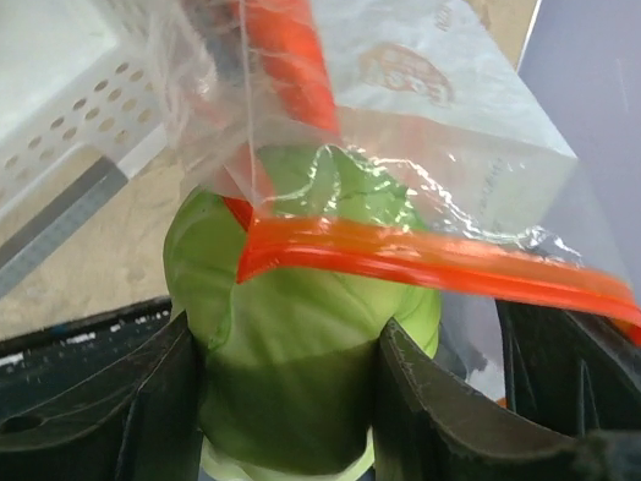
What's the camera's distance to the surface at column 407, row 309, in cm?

13.2 cm from the camera.

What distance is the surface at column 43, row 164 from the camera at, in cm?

It's 25.0 cm away.

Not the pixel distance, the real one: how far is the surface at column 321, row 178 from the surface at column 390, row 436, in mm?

Straight line: 53 mm.

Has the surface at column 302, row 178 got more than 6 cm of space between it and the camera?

yes

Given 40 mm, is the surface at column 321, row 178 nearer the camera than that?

no

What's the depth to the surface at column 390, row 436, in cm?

Roughly 10.0 cm from the viewpoint.

